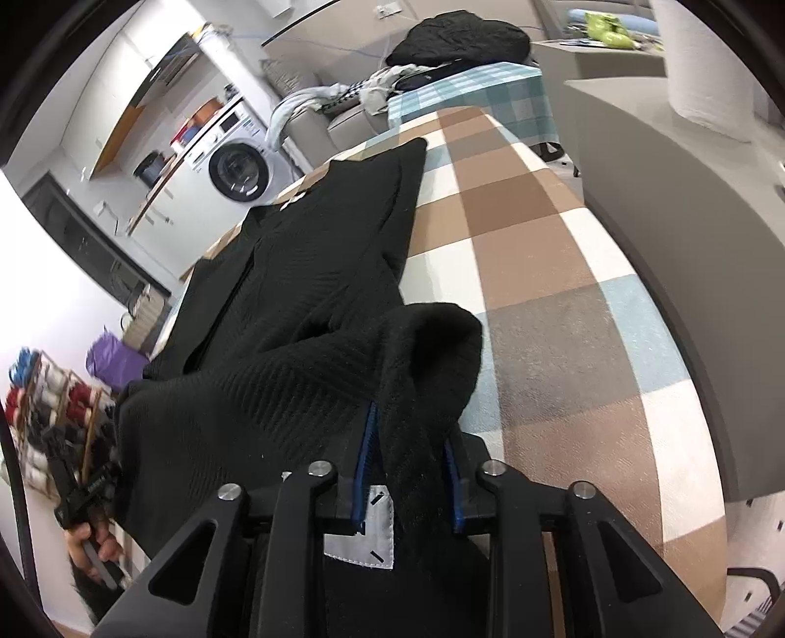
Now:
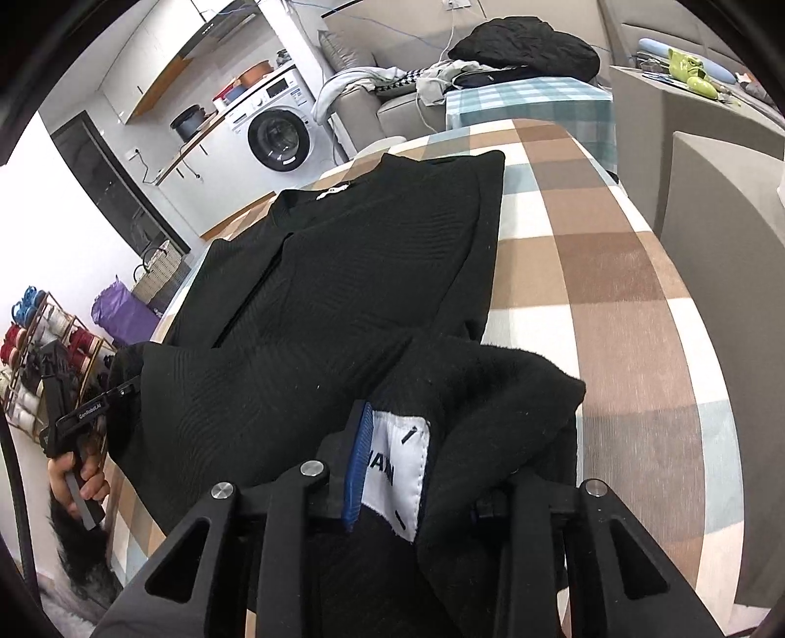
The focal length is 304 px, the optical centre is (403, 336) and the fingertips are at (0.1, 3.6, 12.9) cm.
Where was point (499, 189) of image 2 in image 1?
[419, 169]
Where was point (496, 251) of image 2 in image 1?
[415, 214]
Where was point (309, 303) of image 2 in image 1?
[280, 288]
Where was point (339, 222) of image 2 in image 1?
[300, 219]
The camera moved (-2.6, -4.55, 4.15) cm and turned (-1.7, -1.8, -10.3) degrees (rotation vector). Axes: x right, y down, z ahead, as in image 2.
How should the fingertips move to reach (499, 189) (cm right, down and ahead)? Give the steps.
Match in image 1: (419, 169)
Lens distortion: too large to triangulate
Depth by eye ≈ 21.1 cm
Right of the camera ≈ 7.6 cm
Down from the camera ≈ -11.6 cm
Offset = (right, down, depth) − fingertips = (7.6, -11.6, 21.1) − (0.1, 3.6, 12.9) = (7.5, -15.2, 8.2) cm
Between the fingers? no
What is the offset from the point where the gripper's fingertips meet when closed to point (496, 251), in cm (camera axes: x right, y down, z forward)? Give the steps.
Match in image 1: (415, 214)
Lens distortion: too large to triangulate
Depth by eye ≈ 17.9 cm
Right of the camera ≈ 5.9 cm
Down from the camera ≈ -5.3 cm
Offset = (right, down, depth) − fingertips = (5.9, -5.3, 17.9) − (0.1, 3.6, 12.9) = (5.8, -8.9, 5.0) cm
Between the fingers? no
